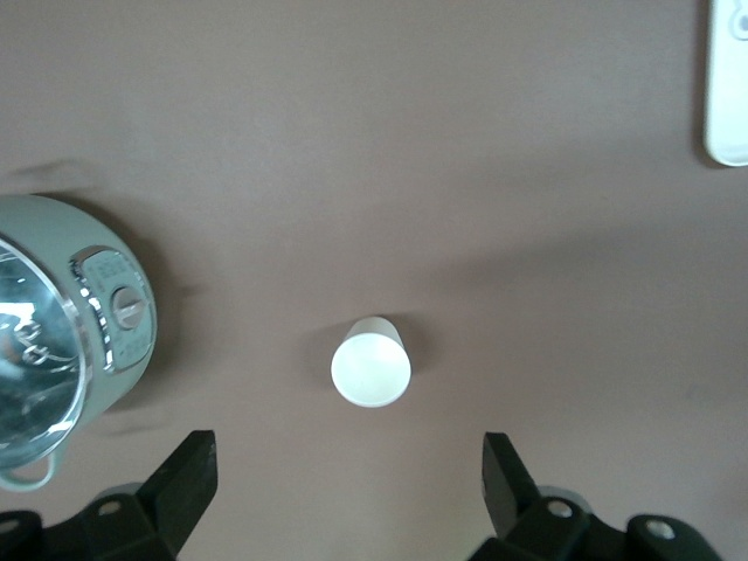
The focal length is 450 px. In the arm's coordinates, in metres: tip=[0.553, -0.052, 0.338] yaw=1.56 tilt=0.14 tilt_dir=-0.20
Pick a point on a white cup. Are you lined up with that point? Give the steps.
White cup: at (369, 367)
Where the gripper would land: (376, 272)
Offset right in the picture: about -0.005 m
Offset up in the picture: about -0.076 m
Picture right, in the arm's axes = (cos(yaw), sin(yaw)) = (cos(1.56), sin(1.56)) = (0.011, 1.000)
Picture up, in the arm's axes = (-sin(yaw), cos(yaw)) = (-1.000, 0.011)
Move = offset right * picture right + offset up * picture up = -0.005 * (0.011, 1.000) + (-0.076) * (-1.000, 0.011) = (0.076, -0.006) m
New position = tip + move = (0.553, -0.052) + (0.076, -0.006) = (0.629, -0.058) m
Distance to move = sqrt(0.076^2 + (-0.006)^2) = 0.076 m
Lined up (within 0.02 m)? 0.076 >= 0.02, so no
